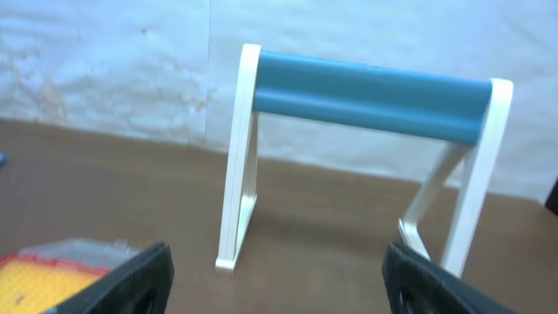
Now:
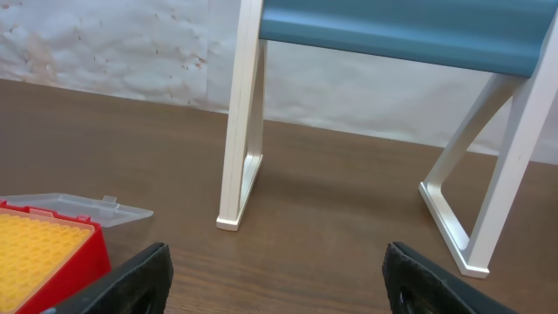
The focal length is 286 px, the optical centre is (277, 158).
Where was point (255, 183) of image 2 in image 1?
[249, 224]
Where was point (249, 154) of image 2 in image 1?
[245, 195]
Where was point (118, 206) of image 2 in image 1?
[128, 248]
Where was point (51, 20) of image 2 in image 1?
[64, 68]
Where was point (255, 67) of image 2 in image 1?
[249, 134]
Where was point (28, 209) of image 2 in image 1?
[55, 263]
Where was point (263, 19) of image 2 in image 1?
[256, 96]
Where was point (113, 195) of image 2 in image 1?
[124, 238]
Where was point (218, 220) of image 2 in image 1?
[216, 263]
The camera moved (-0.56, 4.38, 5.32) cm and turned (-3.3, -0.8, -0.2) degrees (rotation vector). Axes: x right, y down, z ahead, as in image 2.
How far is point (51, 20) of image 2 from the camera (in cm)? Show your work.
In image 1: (64, 68)
Lens distortion: small
Corrected for the turn = (64, 68) rotated by (3.3, 0.8, 0.2) degrees = (66, 50)
Shift in y = 50 - 20 = 30 px
Pixels from centre = 50 - 158 = -108 px
Depth = (focal length * move down - pixels from centre * move ahead) / shift = (286 * 4.38 - (-108) * 5.32) / 30 = (1252.68 - (-574.56)) / 30 = 1827.24 / 30 = 60.9 cm
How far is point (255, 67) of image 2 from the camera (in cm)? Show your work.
In image 1: (249, 134)
Lens distortion: small
Corrected for the turn = (249, 134) rotated by (3.3, 0.8, 0.2) degrees = (253, 117)
Shift in y = 117 - 67 = 50 px
Pixels from centre = 117 - 158 = -41 px
Depth = (focal length * move down - pixels from centre * move ahead) / shift = (286 * 4.38 - (-41) * 5.32) / 50 = (1252.68 - (-218.12)) / 50 = 1470.8 / 50 = 29.4 cm
